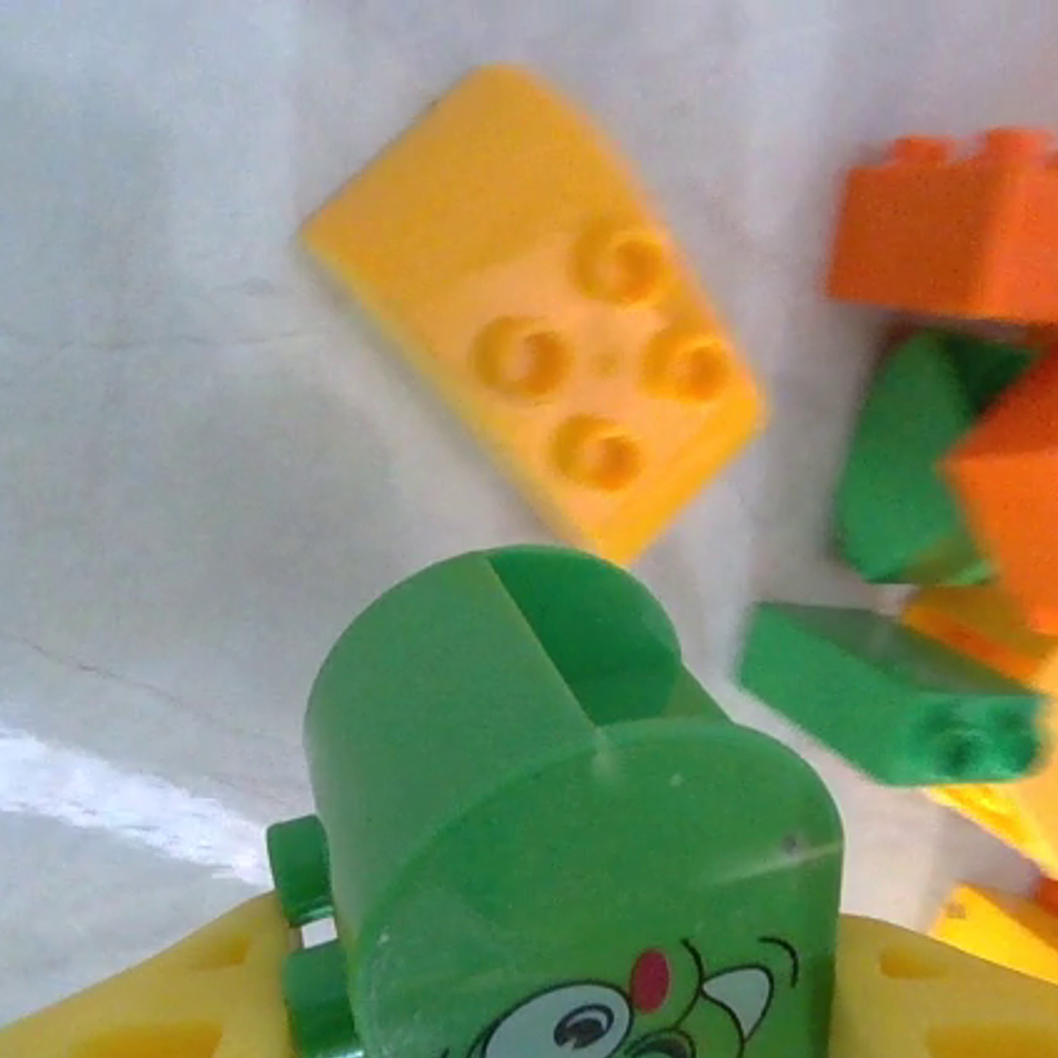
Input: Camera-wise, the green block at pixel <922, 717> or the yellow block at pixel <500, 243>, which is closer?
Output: the yellow block
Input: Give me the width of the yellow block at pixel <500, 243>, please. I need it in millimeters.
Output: ~32 millimeters
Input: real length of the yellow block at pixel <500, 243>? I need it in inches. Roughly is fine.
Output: ~2 inches
